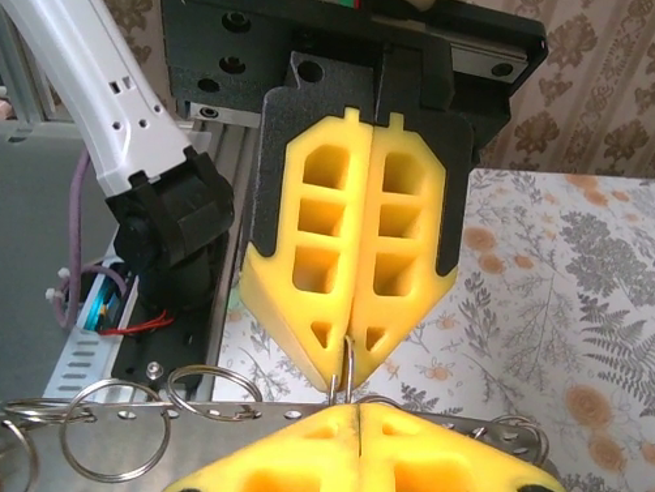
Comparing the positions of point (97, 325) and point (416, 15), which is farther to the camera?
point (97, 325)

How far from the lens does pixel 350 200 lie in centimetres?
11.7

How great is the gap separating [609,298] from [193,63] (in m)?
0.526

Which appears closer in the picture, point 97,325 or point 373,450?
point 373,450

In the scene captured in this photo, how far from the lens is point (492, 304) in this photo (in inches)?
20.09

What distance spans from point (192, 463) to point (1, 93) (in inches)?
29.09

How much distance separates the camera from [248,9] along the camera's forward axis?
115 mm

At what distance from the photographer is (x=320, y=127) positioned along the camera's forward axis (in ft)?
0.379

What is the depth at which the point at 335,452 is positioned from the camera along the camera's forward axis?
7.3cm

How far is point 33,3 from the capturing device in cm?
33.7

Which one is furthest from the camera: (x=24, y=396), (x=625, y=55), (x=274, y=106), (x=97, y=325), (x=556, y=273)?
(x=625, y=55)

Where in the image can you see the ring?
(350,360)

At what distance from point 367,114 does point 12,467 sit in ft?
0.400

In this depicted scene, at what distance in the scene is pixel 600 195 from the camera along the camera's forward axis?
0.661m

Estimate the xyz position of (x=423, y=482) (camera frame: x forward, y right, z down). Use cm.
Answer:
(7.2, 1.4, 3.3)

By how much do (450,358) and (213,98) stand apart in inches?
14.63

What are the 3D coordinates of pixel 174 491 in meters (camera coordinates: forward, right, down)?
(0.065, -0.019, 0.031)

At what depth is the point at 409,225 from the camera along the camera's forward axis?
12.5 cm
